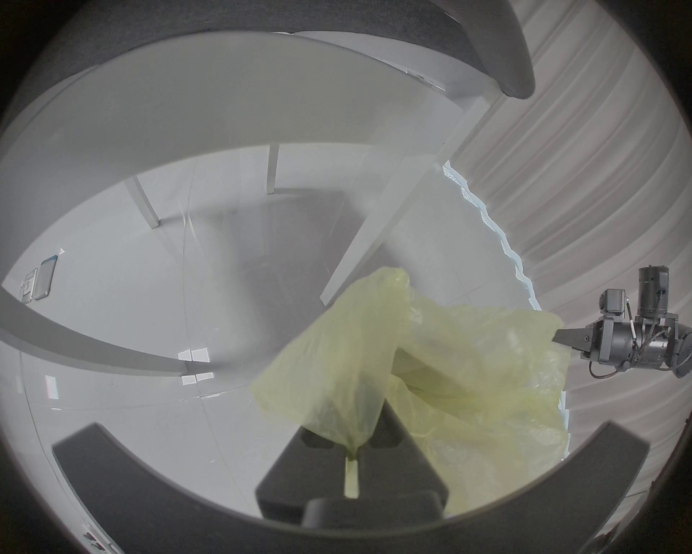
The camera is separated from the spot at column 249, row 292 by 37 cm.
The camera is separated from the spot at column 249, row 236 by 42 cm.
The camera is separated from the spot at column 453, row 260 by 65 cm.
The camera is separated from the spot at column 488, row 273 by 72 cm.
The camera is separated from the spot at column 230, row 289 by 36 cm.
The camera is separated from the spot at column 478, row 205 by 104 cm.
